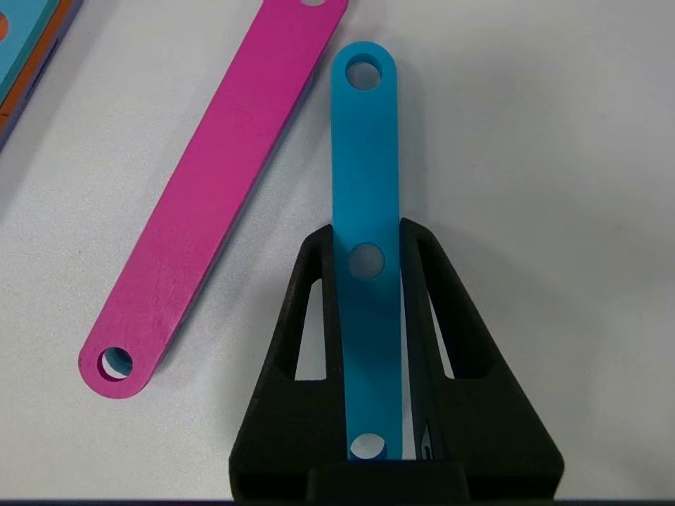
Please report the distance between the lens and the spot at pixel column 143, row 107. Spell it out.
Thirteen centimetres
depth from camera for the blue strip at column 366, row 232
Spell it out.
Twelve centimetres
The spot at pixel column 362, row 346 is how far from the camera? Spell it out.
Thirteen centimetres
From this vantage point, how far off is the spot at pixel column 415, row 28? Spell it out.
Thirteen centimetres
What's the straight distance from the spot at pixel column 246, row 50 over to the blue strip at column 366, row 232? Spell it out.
Six centimetres
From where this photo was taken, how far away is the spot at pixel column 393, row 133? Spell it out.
Twelve centimetres
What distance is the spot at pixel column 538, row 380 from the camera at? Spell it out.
Thirteen centimetres
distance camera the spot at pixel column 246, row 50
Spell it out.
Twelve centimetres
